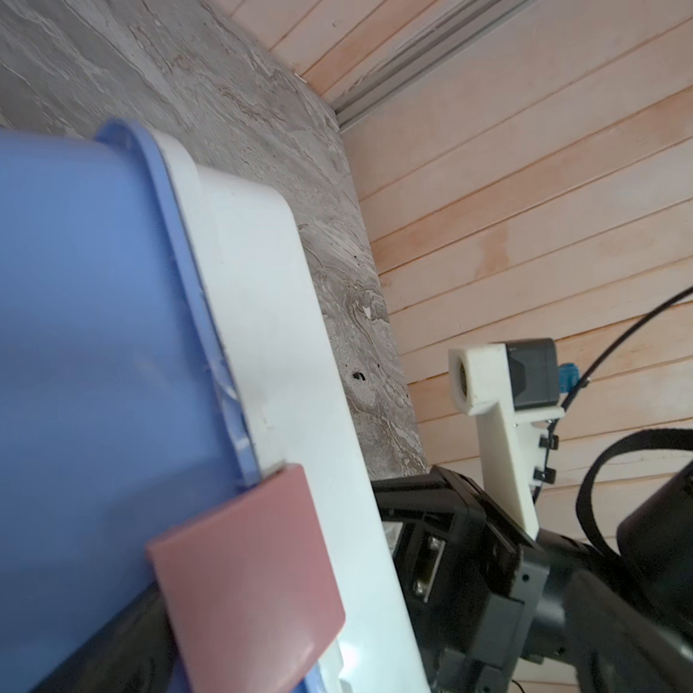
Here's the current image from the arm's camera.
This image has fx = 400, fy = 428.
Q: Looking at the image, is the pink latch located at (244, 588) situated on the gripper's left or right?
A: left
